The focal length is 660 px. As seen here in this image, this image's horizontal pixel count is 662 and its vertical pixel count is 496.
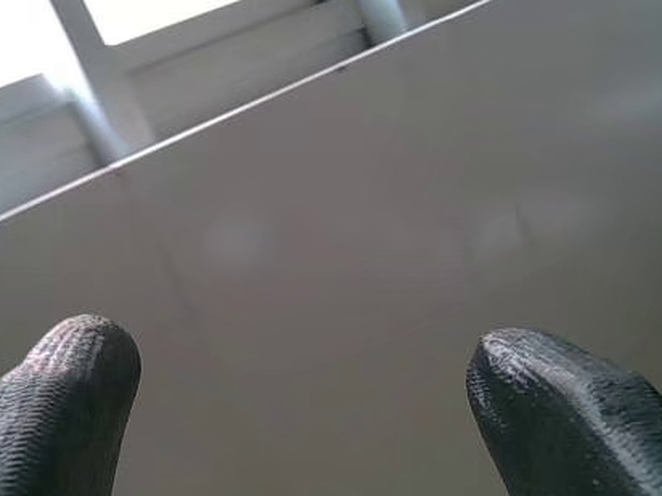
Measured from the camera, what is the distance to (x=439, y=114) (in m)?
0.334

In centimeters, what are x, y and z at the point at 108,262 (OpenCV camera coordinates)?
(-8.3, 0.5, 23.6)

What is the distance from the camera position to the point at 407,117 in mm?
322

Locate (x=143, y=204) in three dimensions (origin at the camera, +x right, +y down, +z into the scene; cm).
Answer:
(-7.2, -1.7, 24.5)

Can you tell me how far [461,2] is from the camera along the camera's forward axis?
459 millimetres

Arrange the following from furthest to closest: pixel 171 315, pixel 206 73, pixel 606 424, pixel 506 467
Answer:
pixel 206 73 → pixel 171 315 → pixel 506 467 → pixel 606 424

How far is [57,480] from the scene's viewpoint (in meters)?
0.064

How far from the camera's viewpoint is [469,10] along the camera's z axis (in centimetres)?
34.8

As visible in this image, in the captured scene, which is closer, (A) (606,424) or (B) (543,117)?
(A) (606,424)

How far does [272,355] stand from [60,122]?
0.154m

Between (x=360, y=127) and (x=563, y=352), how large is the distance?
23.1 cm

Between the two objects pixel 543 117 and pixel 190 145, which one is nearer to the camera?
pixel 190 145

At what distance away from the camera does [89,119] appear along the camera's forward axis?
298mm

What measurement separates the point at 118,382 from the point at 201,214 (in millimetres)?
174

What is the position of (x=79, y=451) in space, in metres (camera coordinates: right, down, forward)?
(-0.029, 0.023, 0.071)

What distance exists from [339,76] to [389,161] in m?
0.046

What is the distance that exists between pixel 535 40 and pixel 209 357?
0.254 meters

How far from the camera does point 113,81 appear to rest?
0.293 m

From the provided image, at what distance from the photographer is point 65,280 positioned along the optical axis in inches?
8.93

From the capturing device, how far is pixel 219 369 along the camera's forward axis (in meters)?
0.260

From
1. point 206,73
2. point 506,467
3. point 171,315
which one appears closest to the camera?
point 506,467

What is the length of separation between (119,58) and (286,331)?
17.0 cm

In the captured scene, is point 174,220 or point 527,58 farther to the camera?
point 527,58
